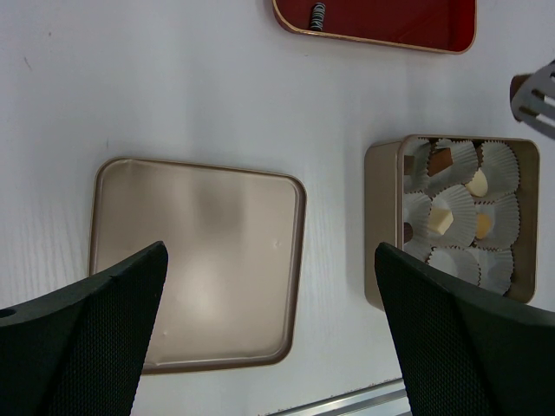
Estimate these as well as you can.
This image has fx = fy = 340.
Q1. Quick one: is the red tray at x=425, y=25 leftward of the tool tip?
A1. no

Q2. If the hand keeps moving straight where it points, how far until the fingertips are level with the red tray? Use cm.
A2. 31.4 centimetres in the pointing direction.

